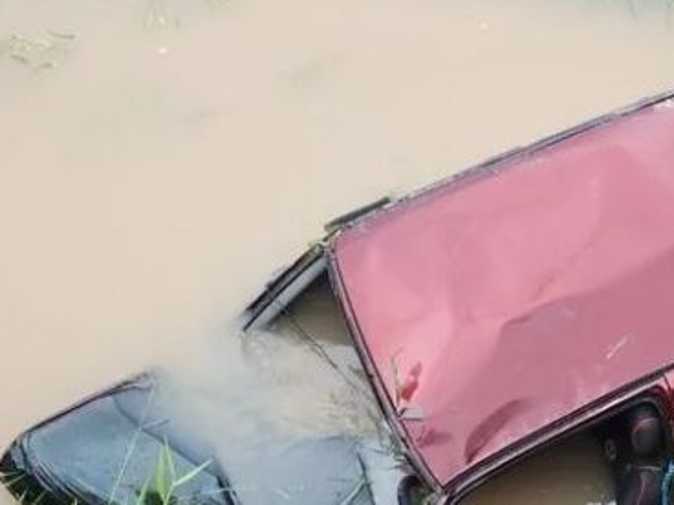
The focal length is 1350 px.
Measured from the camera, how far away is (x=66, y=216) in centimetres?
612

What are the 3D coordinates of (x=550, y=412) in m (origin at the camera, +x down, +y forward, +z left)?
(0.50, 4.13, -0.66)

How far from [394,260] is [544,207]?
53 cm

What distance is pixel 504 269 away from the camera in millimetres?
4357

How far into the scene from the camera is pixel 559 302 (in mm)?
4248

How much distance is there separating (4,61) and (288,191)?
5.10ft

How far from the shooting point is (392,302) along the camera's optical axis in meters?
4.45

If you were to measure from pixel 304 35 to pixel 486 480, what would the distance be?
3045 mm

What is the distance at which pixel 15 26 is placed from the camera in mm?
6746

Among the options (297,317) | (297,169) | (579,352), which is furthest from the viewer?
(297,169)

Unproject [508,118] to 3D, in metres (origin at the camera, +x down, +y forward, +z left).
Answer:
(-0.62, 6.20, -0.79)

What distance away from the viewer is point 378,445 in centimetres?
448

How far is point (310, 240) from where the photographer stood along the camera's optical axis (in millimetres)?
5958

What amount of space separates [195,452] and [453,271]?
1.09 meters

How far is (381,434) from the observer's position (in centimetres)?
449

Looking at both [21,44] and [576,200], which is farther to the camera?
[21,44]

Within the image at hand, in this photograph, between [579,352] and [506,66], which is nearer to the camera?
[579,352]

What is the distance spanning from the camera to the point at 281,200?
6103 millimetres

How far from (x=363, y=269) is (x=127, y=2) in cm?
277

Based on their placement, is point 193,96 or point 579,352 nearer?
point 579,352

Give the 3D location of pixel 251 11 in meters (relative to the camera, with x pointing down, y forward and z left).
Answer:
(-1.17, 6.68, 0.41)

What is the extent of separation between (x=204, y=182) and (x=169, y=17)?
1.01 m

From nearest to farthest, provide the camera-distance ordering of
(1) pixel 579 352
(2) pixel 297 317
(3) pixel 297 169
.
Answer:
(1) pixel 579 352 → (2) pixel 297 317 → (3) pixel 297 169
